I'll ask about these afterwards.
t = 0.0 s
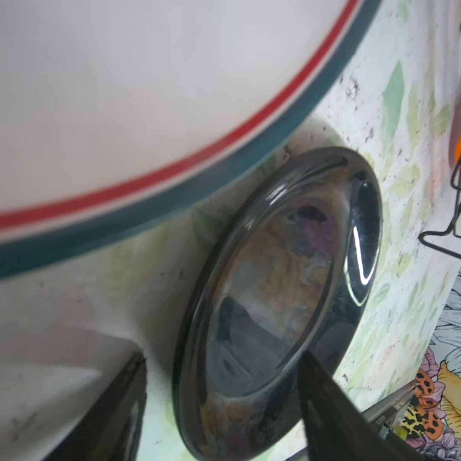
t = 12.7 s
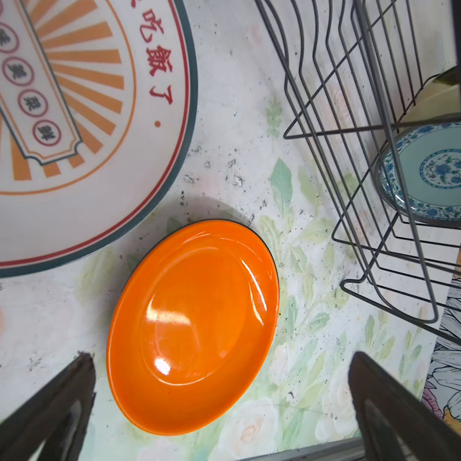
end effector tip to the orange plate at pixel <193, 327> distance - 11.9 centimeters
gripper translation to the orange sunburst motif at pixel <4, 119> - 9.6 centimeters to the left, 7.4 centimeters up and 6.2 centimeters forward
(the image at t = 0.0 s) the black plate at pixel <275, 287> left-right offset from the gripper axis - 2.5 centimeters to the right
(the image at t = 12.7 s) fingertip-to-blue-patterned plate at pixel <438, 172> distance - 35.4 centimeters
